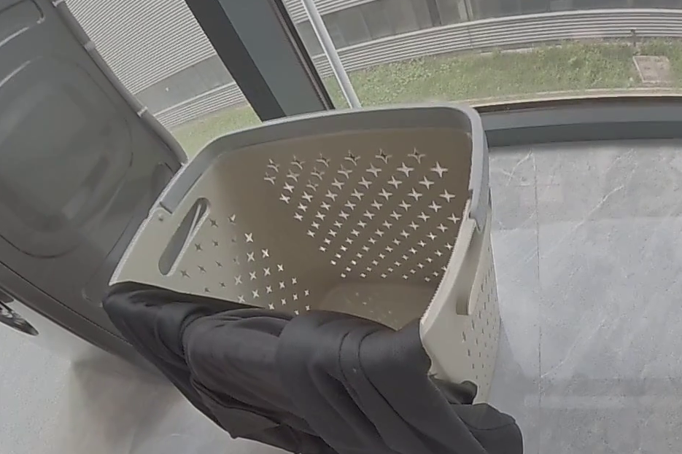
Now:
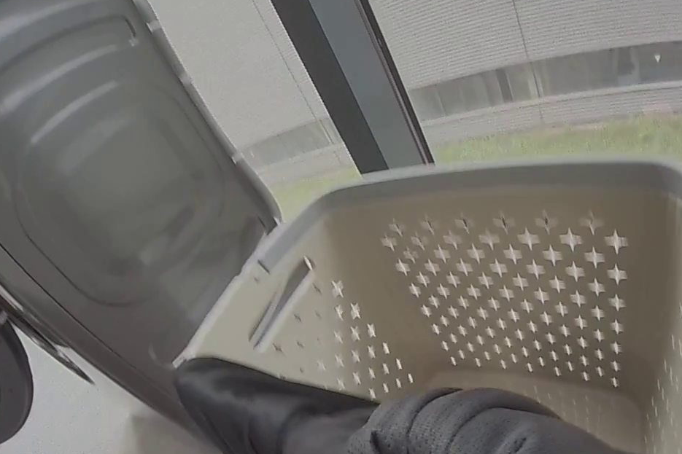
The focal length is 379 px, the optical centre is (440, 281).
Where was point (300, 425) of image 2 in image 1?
[194, 321]
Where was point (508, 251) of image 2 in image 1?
[362, 182]
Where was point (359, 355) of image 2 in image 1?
[255, 275]
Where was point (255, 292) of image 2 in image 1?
[160, 229]
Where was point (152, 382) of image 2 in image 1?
[87, 319]
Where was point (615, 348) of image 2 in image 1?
hidden
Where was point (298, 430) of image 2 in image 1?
[193, 323]
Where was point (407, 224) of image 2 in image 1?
[281, 162]
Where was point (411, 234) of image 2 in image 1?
[285, 170]
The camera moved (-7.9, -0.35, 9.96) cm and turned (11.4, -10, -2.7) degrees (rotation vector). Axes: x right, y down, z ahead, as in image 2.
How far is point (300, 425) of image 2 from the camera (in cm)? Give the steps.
In image 1: (194, 321)
Lens distortion: too large to triangulate
Depth by eye ≈ 23.5 cm
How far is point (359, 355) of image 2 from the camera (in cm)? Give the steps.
In image 1: (255, 275)
Lens distortion: too large to triangulate
Depth by eye ≈ 46.4 cm
